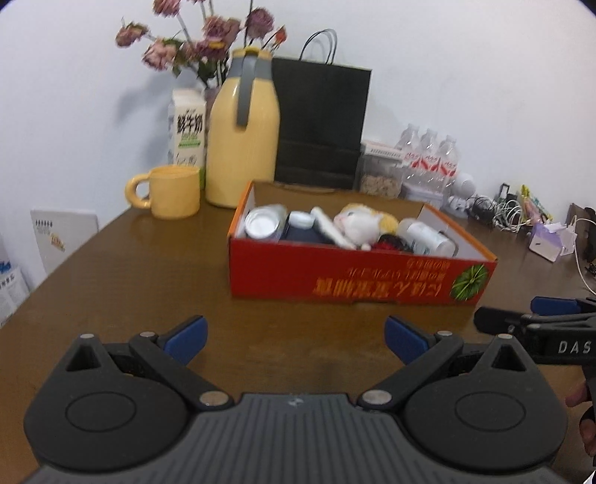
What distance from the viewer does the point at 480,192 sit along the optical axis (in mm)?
766

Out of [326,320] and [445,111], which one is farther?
[445,111]

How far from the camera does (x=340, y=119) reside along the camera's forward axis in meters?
0.579

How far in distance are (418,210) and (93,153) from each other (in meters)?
0.951

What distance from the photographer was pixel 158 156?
71.6 centimetres

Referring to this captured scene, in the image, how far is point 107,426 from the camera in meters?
0.040

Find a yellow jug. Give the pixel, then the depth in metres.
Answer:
(242, 142), 0.465 metres

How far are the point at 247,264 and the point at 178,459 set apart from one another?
23.1 cm

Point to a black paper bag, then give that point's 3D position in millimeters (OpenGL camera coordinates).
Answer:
[320, 123], at (57, 286, -588)

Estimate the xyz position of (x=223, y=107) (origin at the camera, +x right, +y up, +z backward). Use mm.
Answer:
(-131, 255, -443)

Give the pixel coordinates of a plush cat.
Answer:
(363, 222)

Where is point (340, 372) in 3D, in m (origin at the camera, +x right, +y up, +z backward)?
(0.037, -0.104, -0.215)

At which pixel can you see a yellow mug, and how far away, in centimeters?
[175, 192], 43.0 centimeters

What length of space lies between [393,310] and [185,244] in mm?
290

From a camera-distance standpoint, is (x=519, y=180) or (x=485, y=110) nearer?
(x=485, y=110)

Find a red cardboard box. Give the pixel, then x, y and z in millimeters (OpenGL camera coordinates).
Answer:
[346,279], at (52, -32, -280)

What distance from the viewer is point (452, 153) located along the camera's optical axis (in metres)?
0.678

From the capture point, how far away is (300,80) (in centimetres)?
54.9

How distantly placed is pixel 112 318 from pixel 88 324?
28 mm

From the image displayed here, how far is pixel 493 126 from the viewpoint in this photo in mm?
660

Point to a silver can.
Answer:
[263,222]

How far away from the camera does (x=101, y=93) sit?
1.995 feet

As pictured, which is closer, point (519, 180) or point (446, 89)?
point (446, 89)
